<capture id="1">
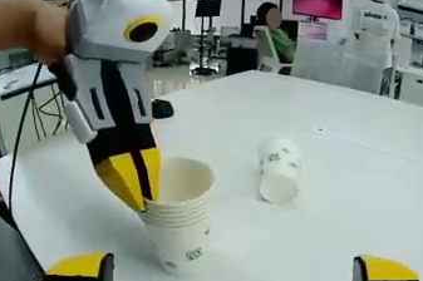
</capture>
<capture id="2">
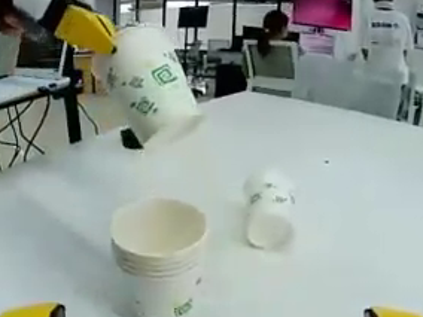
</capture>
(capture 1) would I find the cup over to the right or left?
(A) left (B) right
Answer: (B) right
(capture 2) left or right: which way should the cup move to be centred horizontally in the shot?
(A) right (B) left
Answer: (A) right
